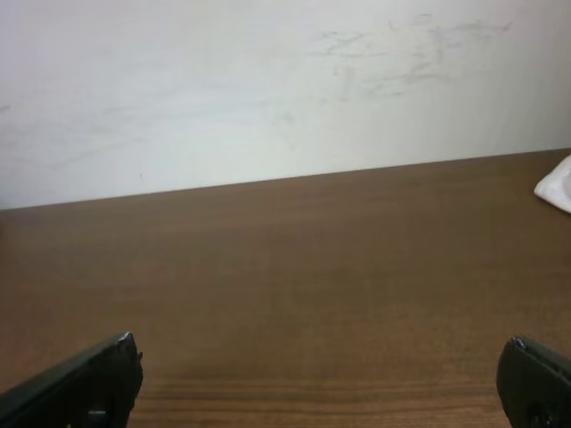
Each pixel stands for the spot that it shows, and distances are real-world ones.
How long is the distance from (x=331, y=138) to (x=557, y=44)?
341 millimetres

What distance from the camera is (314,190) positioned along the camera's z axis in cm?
58.0

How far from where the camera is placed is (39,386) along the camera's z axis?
2.70 inches

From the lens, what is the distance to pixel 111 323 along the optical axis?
0.40 meters

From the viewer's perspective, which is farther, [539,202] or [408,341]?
[539,202]

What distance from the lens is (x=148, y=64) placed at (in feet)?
1.92

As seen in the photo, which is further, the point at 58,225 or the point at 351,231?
the point at 58,225

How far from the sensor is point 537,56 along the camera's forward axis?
50.7 cm

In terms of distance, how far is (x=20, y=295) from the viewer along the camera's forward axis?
477 millimetres

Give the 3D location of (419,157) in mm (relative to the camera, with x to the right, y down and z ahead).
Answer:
(214, -90, 598)

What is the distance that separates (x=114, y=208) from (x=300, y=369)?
18.60 inches

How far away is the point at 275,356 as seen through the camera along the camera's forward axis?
0.32 meters

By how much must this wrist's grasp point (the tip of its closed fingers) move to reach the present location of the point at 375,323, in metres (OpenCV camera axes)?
(0.070, 0.060, 0.233)

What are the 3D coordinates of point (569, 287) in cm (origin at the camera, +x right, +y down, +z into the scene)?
(25.0, 6.5, 31.7)

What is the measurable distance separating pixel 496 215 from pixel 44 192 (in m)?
0.73

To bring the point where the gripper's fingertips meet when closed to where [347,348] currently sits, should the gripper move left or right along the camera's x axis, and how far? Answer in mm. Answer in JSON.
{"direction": "right", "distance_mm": 43}

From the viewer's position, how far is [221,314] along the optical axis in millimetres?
379

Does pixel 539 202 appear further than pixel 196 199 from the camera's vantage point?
No

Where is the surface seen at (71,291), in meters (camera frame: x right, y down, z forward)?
(-0.242, 0.089, 0.461)

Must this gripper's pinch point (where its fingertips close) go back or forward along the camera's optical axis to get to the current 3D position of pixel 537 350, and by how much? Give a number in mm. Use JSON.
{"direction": "back", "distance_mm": 17}

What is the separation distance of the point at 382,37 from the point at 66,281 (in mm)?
515

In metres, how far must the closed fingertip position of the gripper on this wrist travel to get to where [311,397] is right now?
0.21

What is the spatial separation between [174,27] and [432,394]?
1.809ft

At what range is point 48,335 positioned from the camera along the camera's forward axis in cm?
40.0

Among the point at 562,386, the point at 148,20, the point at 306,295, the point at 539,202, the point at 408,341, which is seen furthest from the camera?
the point at 148,20

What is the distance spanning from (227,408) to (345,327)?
0.11 m

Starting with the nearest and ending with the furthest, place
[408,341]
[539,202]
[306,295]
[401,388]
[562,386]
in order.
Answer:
[562,386] < [401,388] < [408,341] < [306,295] < [539,202]
